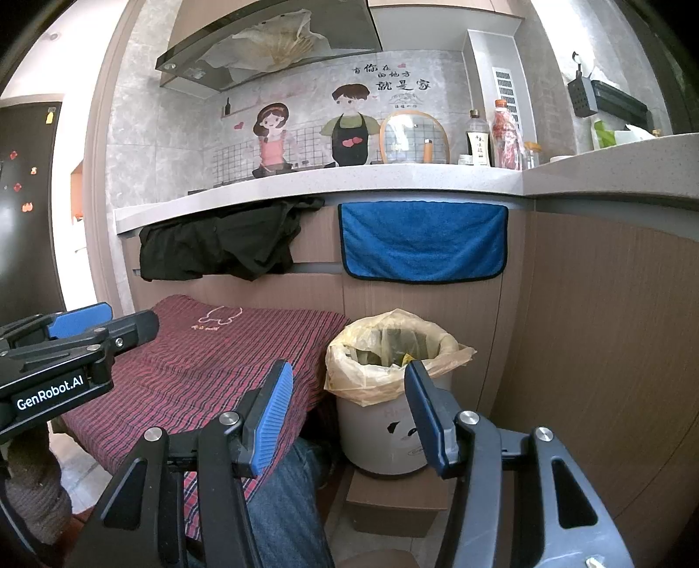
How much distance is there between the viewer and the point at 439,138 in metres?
0.867

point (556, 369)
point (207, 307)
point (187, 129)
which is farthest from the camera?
point (187, 129)

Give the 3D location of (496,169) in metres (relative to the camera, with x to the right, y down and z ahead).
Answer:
(0.285, -0.243, 0.419)

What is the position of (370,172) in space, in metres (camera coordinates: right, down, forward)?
(0.044, -0.241, 0.486)

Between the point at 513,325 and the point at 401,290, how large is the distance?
10.85 inches

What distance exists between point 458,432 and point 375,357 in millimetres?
502

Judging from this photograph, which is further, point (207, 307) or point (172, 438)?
point (207, 307)

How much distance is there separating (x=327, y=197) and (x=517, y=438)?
0.552 metres

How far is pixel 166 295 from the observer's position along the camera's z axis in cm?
77.1

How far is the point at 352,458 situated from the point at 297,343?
0.874 ft

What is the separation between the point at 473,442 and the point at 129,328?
154mm

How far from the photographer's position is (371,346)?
54.7 centimetres

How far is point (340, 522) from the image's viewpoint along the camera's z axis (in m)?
0.431

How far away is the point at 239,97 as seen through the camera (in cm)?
100.7

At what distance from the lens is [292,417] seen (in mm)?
379

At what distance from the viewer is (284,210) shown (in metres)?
0.540

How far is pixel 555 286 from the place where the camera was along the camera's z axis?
34.6 centimetres

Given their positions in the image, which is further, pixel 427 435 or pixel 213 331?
pixel 213 331

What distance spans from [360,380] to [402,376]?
6.4 cm

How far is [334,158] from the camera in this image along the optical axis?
1.024 m

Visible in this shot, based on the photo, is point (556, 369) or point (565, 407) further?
point (556, 369)

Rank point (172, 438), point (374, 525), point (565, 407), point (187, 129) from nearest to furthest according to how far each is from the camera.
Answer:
point (172, 438), point (565, 407), point (374, 525), point (187, 129)

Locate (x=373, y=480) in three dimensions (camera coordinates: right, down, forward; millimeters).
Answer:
(53, 381, 460)
